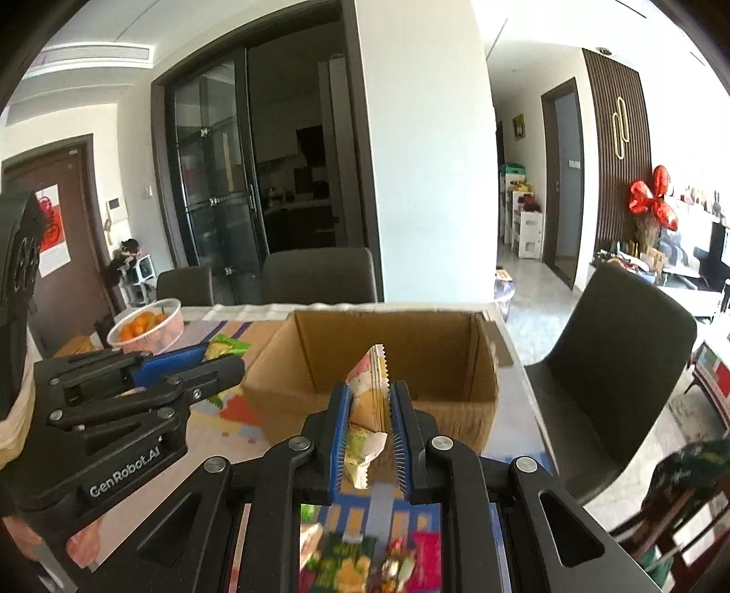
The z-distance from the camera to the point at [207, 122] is 4.2 feet.
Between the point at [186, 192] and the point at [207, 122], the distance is 1.7 feet.
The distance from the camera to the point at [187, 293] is 2.8 feet.
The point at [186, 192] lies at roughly 5.1 feet from the camera.
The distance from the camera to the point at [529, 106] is 8.0 feet.
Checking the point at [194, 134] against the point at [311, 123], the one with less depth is the point at [194, 134].
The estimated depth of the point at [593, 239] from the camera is 5.8 feet.
